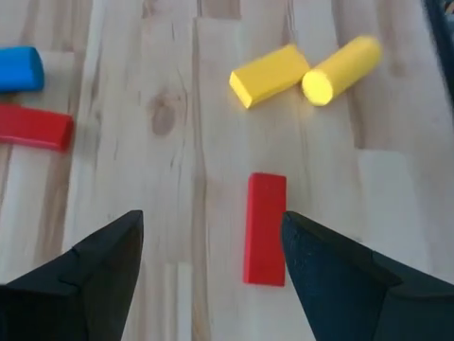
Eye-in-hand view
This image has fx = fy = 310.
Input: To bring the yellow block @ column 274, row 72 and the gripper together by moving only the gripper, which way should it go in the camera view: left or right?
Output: Right.
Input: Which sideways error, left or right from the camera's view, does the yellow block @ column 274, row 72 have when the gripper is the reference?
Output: Right.
